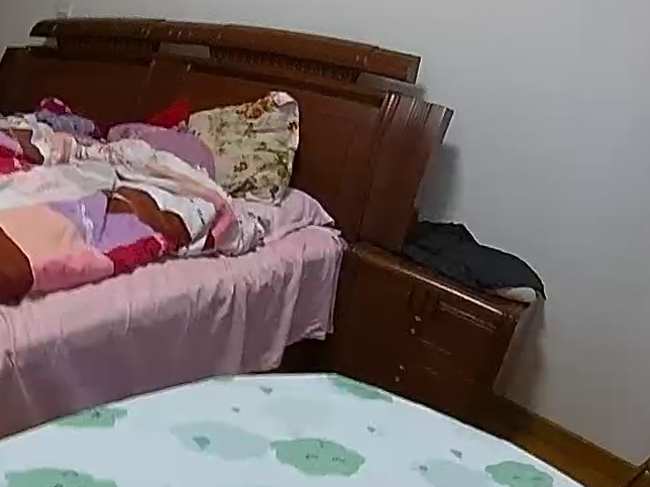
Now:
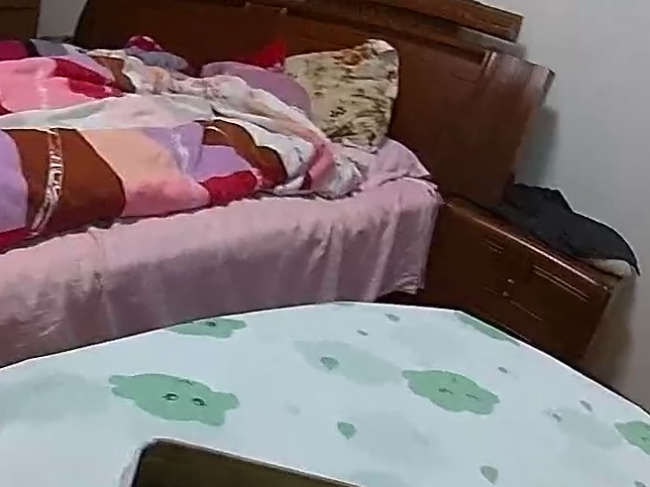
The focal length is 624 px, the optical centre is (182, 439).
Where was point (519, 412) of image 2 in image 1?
[385, 469]
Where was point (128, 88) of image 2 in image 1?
[36, 159]
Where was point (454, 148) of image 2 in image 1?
[357, 193]
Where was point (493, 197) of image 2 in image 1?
[397, 237]
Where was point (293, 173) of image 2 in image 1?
[196, 235]
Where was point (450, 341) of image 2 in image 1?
[320, 407]
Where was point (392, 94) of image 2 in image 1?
[293, 145]
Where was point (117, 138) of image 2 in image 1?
[24, 216]
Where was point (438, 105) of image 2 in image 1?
[340, 151]
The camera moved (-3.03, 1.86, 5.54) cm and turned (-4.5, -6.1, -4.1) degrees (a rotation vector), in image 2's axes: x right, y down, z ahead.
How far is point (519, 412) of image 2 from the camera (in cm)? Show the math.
In image 1: (385, 469)
Lens distortion: too large to triangulate
Estimated depth ≈ 38.2 cm
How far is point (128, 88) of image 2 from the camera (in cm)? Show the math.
In image 1: (36, 159)
Lens distortion: too large to triangulate
Estimated depth ≈ 133.6 cm
